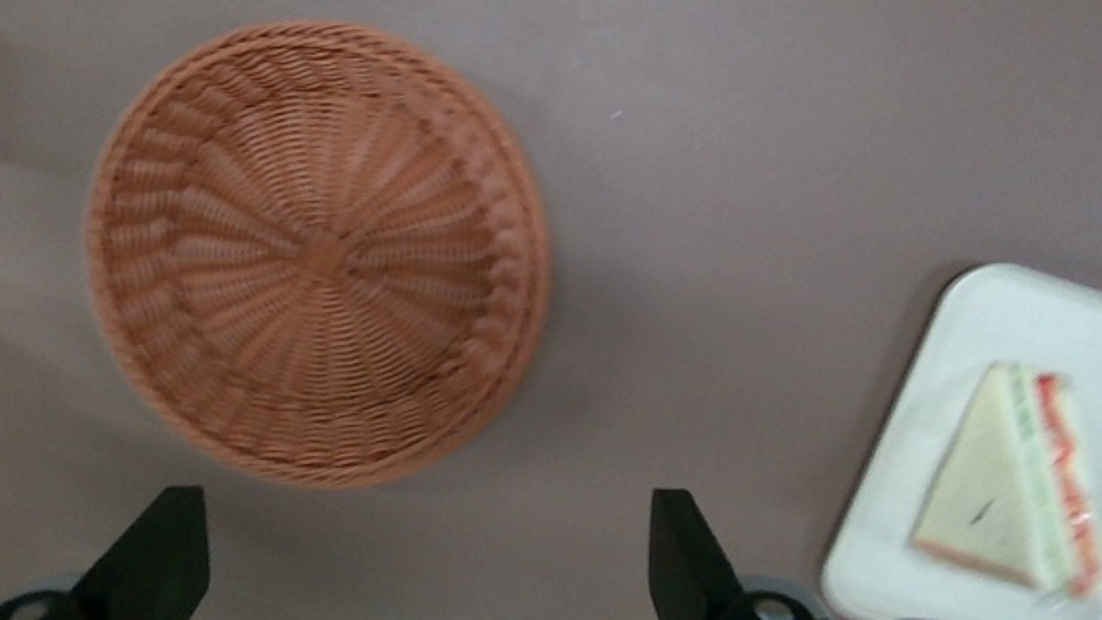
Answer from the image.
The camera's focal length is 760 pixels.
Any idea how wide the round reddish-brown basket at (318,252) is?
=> Approximately 0.29 m.
